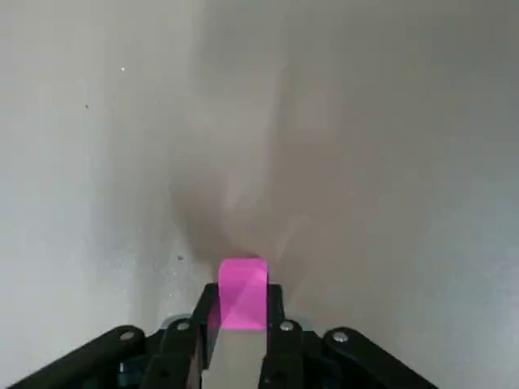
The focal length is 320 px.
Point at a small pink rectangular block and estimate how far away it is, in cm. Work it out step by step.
Pixel: (242, 275)
Opposite edges: (242, 258), (242, 329)
Apparent size = 329 - 258 = 71 px
Physical size ≈ 3.4 cm
Depth = focal length × physical size / apparent size = 320 × 3.4 / 71 = 15.3 cm
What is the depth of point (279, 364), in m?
0.08
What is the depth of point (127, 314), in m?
0.17
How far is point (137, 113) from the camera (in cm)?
14.6
